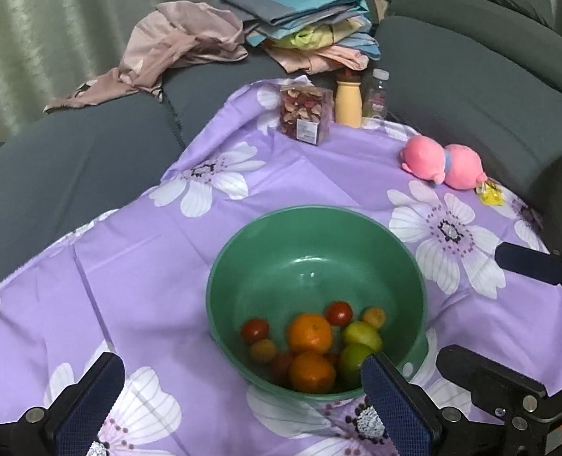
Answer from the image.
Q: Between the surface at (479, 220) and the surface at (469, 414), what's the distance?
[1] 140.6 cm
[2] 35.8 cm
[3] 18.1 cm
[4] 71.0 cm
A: [2]
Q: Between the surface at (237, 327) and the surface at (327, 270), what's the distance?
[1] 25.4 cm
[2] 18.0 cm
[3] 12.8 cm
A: [3]
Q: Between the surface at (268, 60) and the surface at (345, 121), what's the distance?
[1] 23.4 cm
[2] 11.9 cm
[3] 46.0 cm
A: [1]
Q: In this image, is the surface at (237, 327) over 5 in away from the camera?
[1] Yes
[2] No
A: [1]
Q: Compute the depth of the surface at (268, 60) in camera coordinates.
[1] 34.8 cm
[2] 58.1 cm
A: [2]
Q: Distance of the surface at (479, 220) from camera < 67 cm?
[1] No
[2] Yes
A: [2]
